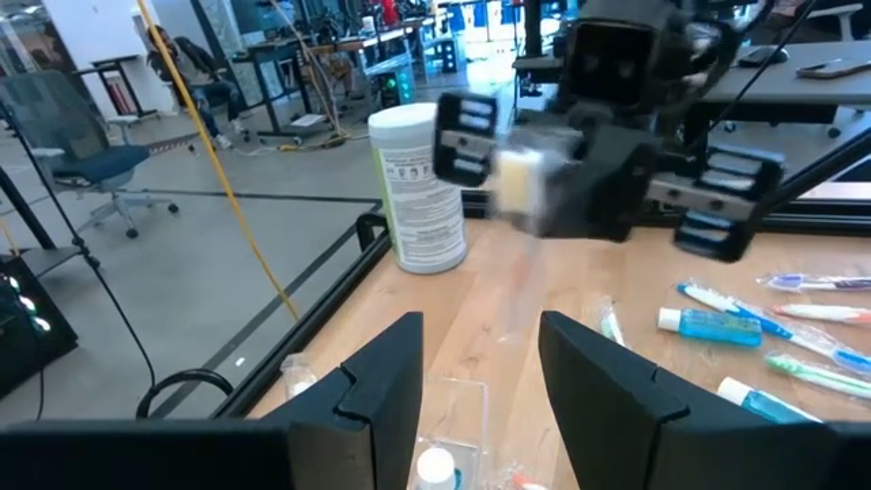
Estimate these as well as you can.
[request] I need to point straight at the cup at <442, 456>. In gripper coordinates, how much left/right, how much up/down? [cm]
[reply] left: 0.8 cm, down: 15.6 cm
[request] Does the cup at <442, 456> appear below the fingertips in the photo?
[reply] yes
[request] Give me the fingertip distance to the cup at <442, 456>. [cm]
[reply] 19.2 cm
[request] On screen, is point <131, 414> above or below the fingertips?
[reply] below
